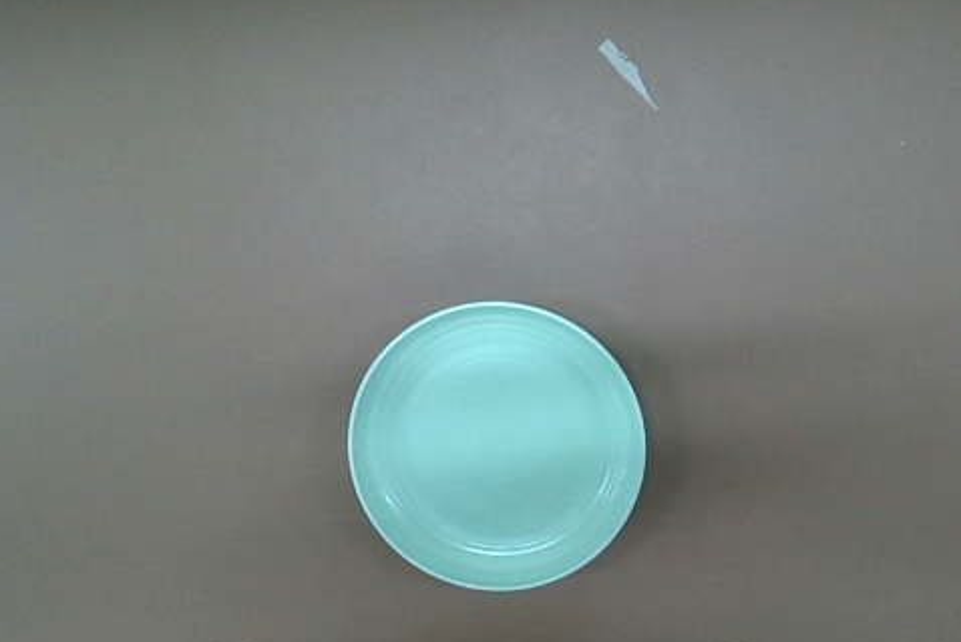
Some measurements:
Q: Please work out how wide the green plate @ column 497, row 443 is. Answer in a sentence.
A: My estimate is 0.197 m.
